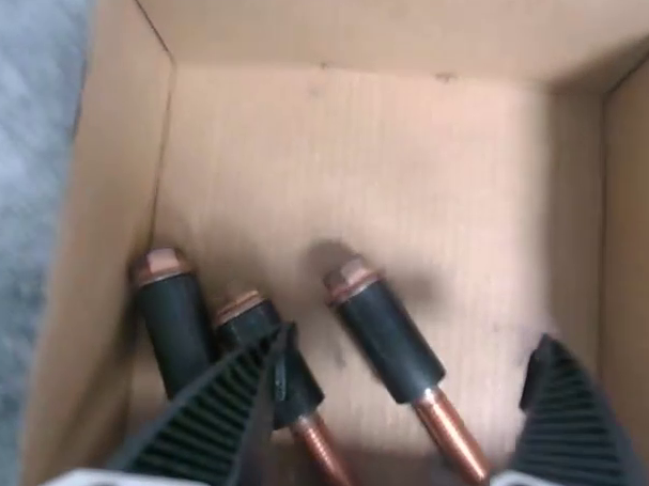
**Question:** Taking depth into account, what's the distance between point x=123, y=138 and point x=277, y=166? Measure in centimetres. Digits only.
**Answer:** 4.7

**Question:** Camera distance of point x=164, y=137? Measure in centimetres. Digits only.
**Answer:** 16.4

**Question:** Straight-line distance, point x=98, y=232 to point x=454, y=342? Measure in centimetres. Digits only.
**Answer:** 10.8

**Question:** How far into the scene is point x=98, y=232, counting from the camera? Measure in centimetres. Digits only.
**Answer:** 12.9

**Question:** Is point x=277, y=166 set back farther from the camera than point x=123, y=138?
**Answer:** yes

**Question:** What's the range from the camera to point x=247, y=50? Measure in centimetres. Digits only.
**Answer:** 16.1

